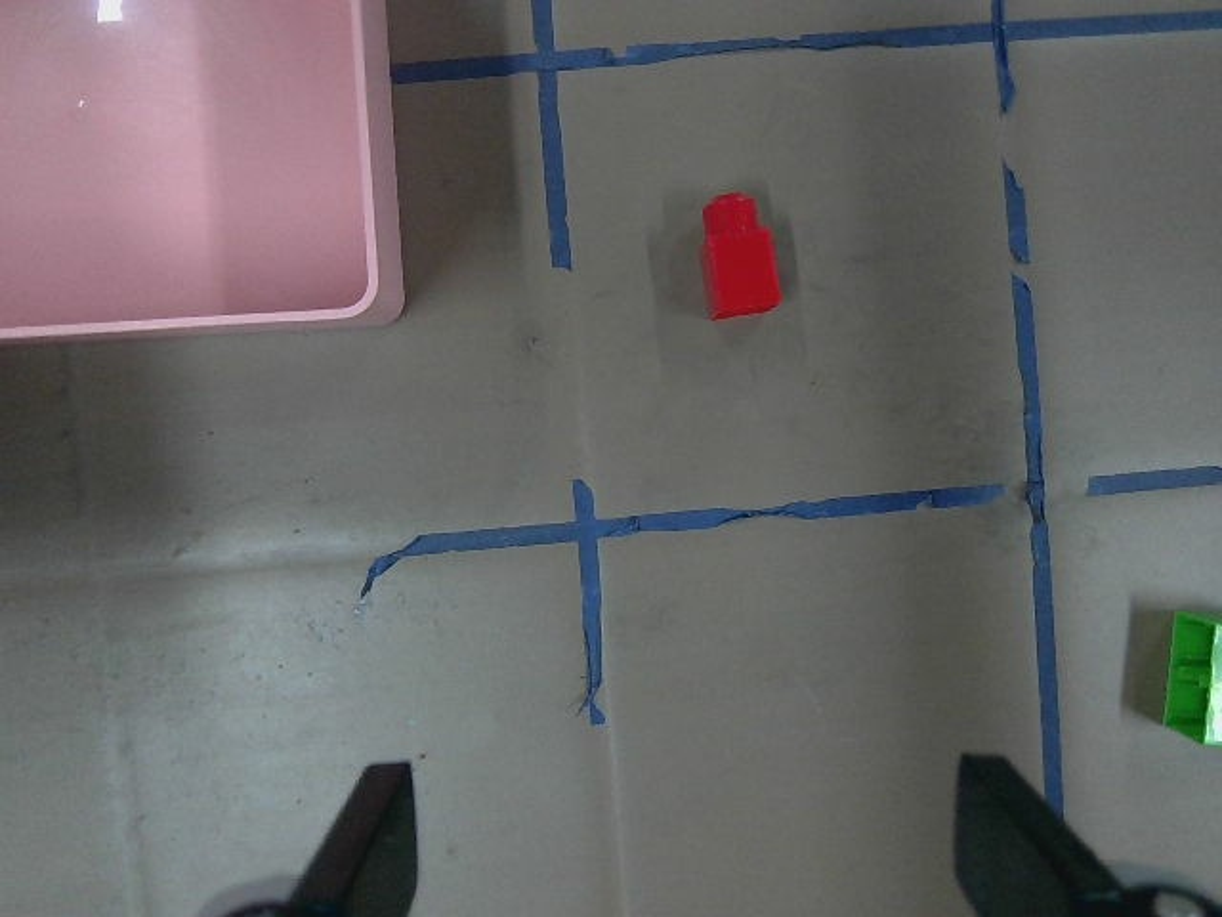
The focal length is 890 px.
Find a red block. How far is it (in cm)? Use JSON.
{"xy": [737, 260], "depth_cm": 42.6}
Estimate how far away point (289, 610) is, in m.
0.455
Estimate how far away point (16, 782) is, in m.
0.452
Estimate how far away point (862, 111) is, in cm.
45.8
